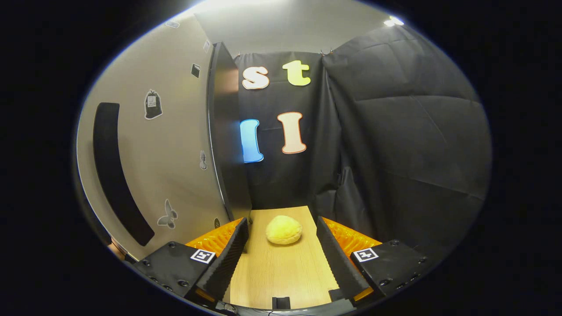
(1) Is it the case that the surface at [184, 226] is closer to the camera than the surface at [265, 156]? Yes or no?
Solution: Yes
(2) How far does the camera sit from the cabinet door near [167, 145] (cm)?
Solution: 16.4 centimetres
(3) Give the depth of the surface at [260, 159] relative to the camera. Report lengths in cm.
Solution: 86.7 centimetres
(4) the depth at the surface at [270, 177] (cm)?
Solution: 92.5 centimetres
